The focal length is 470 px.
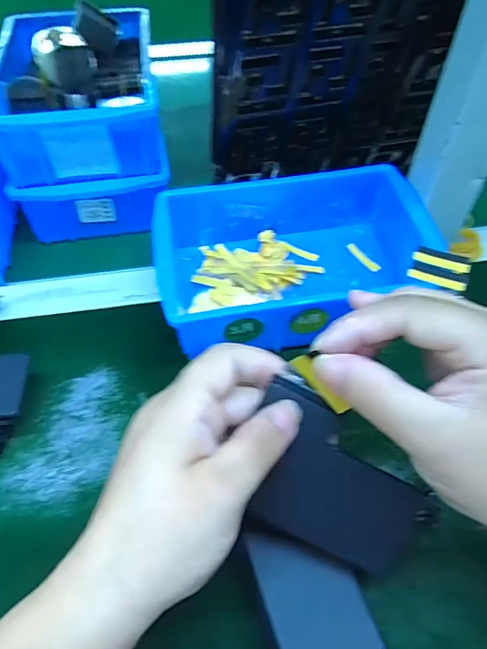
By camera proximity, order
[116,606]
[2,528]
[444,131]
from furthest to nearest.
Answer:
1. [444,131]
2. [2,528]
3. [116,606]

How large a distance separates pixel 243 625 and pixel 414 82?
1.280ft

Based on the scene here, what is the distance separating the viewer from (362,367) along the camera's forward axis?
187 millimetres

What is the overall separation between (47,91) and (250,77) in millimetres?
189

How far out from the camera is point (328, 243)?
16.34 inches

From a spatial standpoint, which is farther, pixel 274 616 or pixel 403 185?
pixel 403 185

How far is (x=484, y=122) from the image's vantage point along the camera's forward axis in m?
0.306

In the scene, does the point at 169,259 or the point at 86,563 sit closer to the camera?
the point at 86,563

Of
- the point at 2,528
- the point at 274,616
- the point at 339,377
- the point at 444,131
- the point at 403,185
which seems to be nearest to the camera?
the point at 339,377

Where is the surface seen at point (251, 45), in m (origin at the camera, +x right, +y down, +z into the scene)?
(0.005, -0.178, 0.298)

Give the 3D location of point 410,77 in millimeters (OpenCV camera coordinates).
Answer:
(129, -191, 362)

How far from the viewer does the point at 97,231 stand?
0.432 meters

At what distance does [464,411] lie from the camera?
0.548ft

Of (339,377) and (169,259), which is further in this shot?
(169,259)

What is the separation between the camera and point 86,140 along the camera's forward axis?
365 millimetres

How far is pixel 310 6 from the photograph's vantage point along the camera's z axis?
0.949 feet

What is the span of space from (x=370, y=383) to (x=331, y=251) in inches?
9.60

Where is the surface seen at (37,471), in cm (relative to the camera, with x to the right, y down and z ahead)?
(-13.3, 9.5, 30.2)

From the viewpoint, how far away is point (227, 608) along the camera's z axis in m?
0.250

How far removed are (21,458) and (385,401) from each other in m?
0.243

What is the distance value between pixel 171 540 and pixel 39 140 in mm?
320

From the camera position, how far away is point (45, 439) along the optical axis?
31.4 centimetres

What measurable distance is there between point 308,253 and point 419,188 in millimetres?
102
